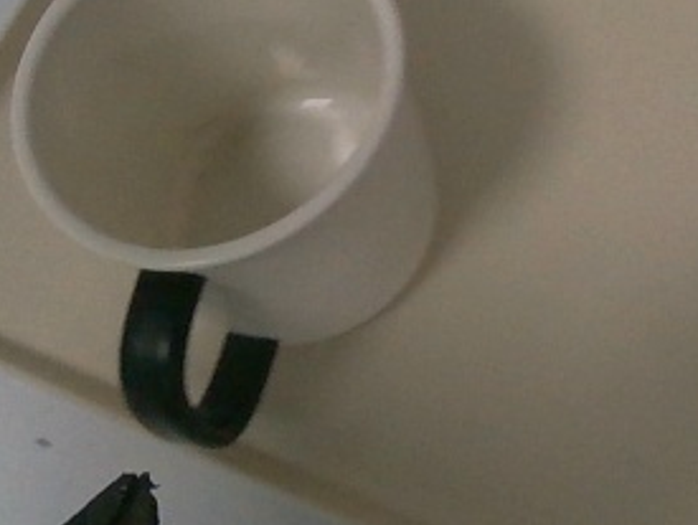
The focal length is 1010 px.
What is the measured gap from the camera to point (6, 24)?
36.1 centimetres

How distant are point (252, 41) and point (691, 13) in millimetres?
141

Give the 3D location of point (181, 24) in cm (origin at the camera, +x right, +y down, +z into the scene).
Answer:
(-4.5, -6.6, 28.2)

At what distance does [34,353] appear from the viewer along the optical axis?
1.056 feet

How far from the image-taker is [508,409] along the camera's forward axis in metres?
0.284

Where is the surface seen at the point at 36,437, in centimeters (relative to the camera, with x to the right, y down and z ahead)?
(-9.3, 5.2, 31.2)

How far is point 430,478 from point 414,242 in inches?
2.60

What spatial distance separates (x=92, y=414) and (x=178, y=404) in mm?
70

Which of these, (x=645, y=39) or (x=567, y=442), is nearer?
(x=567, y=442)

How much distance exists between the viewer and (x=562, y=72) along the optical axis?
1.050ft

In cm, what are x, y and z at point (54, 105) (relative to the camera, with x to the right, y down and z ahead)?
(-7.2, -3.9, 25.8)

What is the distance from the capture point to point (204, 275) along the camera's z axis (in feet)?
0.763

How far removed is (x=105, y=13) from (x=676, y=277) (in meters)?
0.173

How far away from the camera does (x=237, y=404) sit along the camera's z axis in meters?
0.276

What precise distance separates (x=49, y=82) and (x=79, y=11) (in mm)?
20

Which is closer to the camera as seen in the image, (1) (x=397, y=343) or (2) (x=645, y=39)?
(1) (x=397, y=343)

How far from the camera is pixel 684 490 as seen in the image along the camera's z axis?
0.267 metres

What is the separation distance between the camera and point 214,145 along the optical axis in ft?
1.075

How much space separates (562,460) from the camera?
0.277 m
